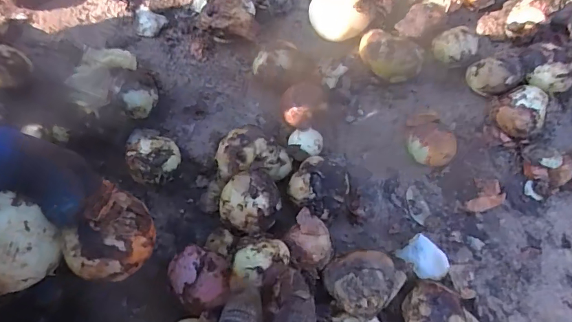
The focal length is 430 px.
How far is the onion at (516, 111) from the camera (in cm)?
51.3
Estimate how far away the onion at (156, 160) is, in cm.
48.7
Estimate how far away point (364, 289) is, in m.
0.406
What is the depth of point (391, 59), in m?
0.517
